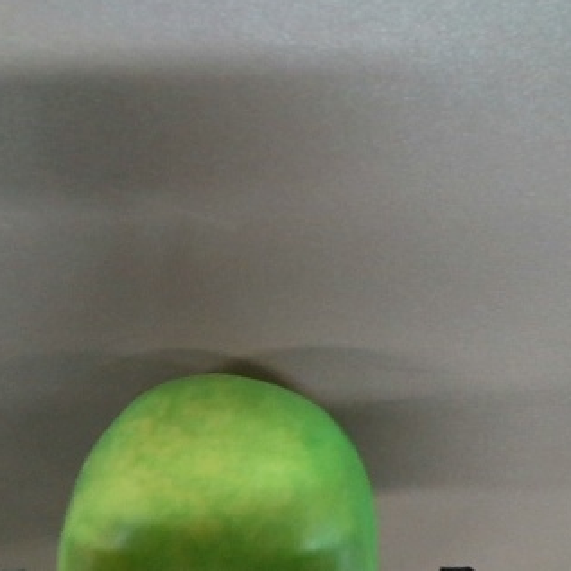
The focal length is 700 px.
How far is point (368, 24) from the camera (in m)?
0.169
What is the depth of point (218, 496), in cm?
15.1
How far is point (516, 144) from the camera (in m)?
0.179
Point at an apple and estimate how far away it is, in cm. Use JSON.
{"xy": [218, 552], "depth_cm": 14.8}
